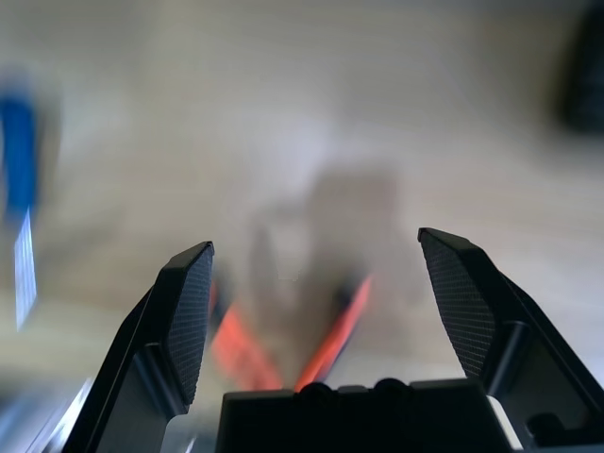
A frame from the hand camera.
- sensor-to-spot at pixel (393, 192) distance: 23.7 centimetres
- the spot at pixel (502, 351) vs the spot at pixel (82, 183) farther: The spot at pixel (82, 183)
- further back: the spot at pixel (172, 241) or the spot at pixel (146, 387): The spot at pixel (172, 241)
